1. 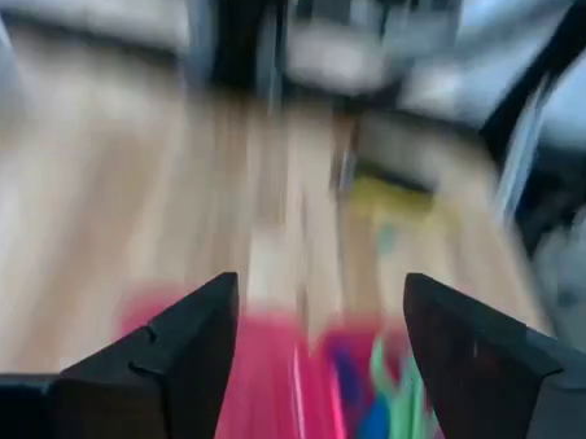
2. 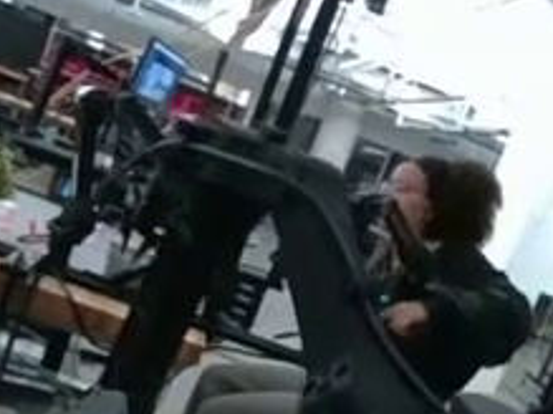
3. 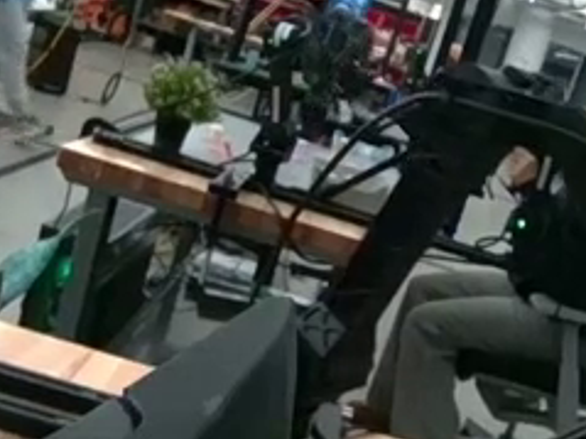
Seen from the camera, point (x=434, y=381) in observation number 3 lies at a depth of 182.9cm.
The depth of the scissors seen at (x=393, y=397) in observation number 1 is 34.7cm.
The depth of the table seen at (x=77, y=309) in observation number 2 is 170.0cm.
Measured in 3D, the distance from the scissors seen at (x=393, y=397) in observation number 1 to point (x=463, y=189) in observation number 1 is 29.6cm.
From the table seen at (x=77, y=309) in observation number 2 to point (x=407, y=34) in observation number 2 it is 381.3cm.
